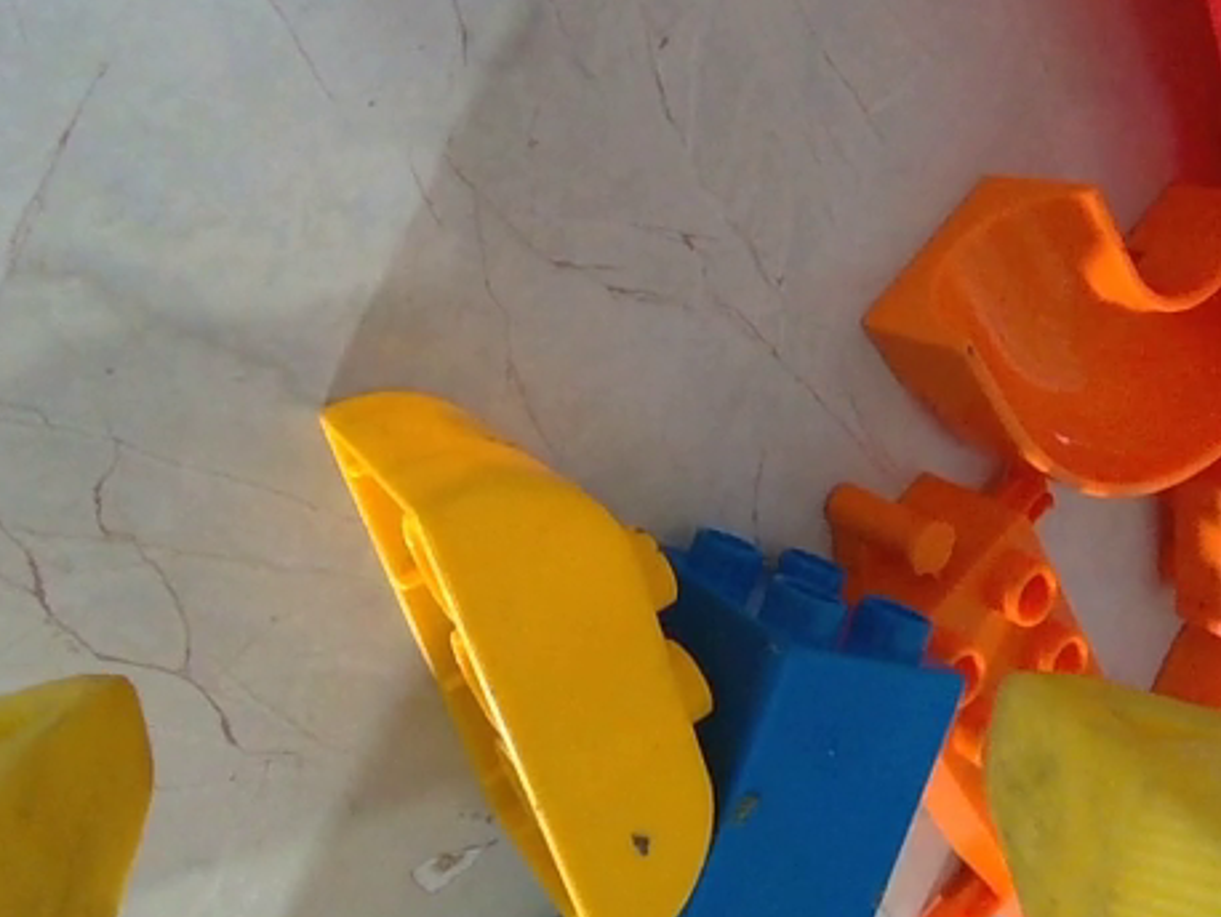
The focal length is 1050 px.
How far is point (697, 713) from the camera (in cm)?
11.5
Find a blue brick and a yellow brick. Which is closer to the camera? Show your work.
Blue brick: at (811, 734), depth ≈ 12.0 cm
Yellow brick: at (515, 654), depth ≈ 9.8 cm
Comparison: 9.8 < 12.0
Closer: yellow brick
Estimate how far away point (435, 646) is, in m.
0.127
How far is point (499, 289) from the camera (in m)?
0.124
